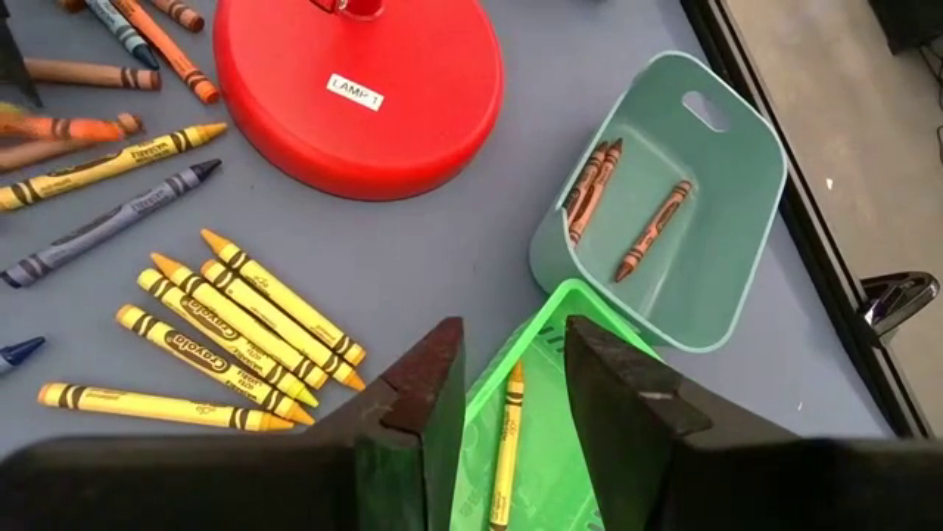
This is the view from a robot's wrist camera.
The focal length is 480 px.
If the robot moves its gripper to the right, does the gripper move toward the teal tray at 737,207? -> yep
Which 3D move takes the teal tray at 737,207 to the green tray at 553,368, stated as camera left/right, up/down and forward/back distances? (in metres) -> left 0.117 m, down 0.091 m and back 0.029 m
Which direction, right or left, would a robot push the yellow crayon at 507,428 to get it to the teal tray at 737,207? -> right
